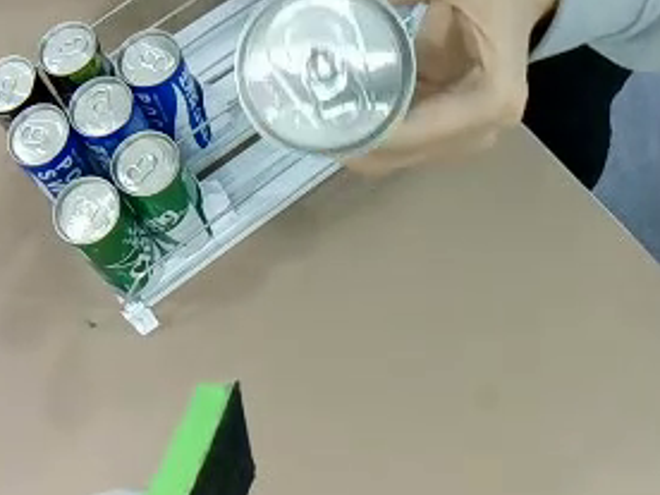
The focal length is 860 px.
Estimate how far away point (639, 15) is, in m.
0.448
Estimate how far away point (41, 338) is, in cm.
67.1
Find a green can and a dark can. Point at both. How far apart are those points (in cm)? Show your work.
Green can: pixel (99, 225), depth ~ 57.0 cm
Dark can: pixel (168, 94), depth ~ 64.0 cm
Offset across the image ~ 10.2 cm
Depth offset = 64.0 - 57.0 = 7.0 cm
Straight-line distance = sqrt(offset across the image**2 + depth offset**2) = sqrt(10.2**2 + 7.0**2) = 12.4 cm
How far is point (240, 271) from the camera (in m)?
0.708
